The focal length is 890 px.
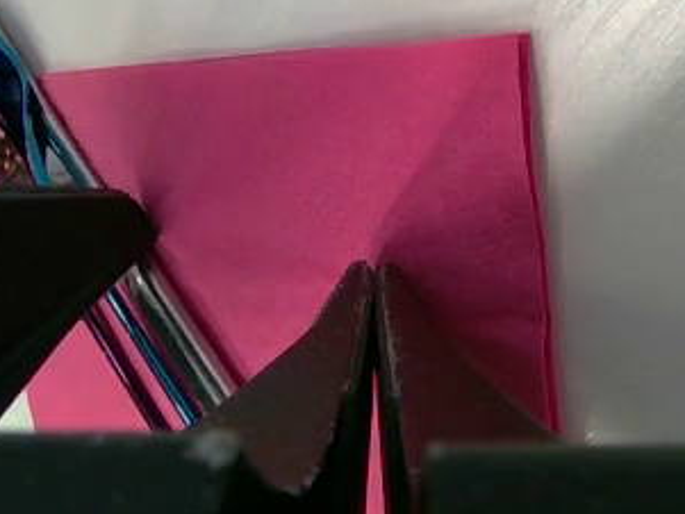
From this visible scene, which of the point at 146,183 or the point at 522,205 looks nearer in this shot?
the point at 522,205

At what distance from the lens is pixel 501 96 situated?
121 mm

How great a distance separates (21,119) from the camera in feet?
0.734

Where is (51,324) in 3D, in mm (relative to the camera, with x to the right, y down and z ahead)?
(-59, 13, 184)

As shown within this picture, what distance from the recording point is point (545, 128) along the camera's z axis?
0.391ft

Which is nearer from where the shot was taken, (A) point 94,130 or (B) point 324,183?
(B) point 324,183

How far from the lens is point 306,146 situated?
6.10 inches

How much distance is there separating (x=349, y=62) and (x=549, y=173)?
0.040 meters

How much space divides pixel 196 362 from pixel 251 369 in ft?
0.051

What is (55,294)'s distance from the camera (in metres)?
0.184

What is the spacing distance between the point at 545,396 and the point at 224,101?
0.081 metres

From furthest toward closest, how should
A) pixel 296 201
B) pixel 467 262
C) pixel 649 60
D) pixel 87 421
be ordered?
pixel 87 421 > pixel 296 201 > pixel 467 262 > pixel 649 60

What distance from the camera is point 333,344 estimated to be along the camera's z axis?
10.7cm

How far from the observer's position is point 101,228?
0.188 m

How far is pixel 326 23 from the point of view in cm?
14.5

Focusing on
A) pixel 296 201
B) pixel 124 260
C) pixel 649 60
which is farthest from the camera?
pixel 124 260

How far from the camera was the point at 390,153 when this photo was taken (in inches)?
5.54

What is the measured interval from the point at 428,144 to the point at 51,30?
12.3 cm

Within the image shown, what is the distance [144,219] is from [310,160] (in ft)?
0.183

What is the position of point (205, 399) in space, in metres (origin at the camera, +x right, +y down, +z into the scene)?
(-0.029, 0.030, 0.197)

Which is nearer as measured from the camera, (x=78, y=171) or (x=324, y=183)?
(x=324, y=183)

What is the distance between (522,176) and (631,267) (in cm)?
1.9

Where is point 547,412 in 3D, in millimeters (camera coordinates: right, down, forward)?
(30, 23, 131)
